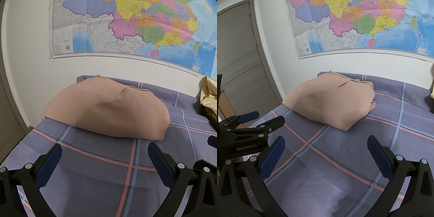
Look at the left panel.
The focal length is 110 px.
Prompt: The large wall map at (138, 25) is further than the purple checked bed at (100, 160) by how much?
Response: about 10.3 cm

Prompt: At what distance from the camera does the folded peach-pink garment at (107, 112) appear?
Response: about 25.7 cm

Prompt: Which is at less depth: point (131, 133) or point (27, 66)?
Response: point (131, 133)

